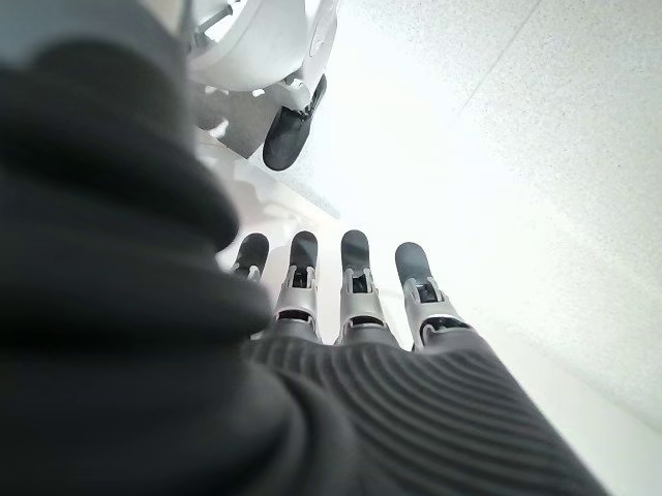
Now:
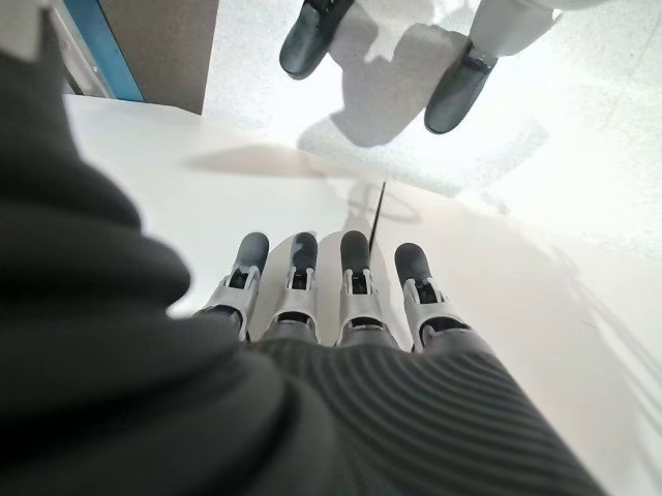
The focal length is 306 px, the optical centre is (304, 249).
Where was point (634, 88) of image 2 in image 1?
[449, 148]
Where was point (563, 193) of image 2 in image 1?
[381, 220]
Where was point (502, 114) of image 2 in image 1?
[349, 136]
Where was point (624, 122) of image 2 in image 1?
[436, 173]
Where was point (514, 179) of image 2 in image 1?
[347, 196]
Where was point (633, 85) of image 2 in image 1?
[449, 145]
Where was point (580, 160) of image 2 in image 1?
[399, 195]
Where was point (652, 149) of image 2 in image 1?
[451, 201]
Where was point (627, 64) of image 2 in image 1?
[449, 127]
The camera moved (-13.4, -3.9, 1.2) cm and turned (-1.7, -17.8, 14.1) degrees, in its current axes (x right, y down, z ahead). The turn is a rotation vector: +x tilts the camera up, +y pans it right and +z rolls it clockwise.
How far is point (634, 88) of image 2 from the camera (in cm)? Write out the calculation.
Same point in image 1: (449, 148)
Lens distortion: too large to triangulate
Estimated depth ~ 46.0 cm
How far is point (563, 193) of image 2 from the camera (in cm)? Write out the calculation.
Same point in image 1: (381, 220)
Lens distortion: small
Without the rotation = (381, 220) rotated by (1.7, 17.8, -14.1) degrees = (481, 173)
Shift in x = 481 - 563 = -82 px
Pixels from centre = 481 - 304 = 177 px
Depth = (focal length * move right - pixels from centre * move ahead) / shift = (306 * (-13.4) - 177 * 1.2) / (-82) = (-4100.4 - 212.4) / (-82) = -4312.8 / (-82) = 52.6 cm
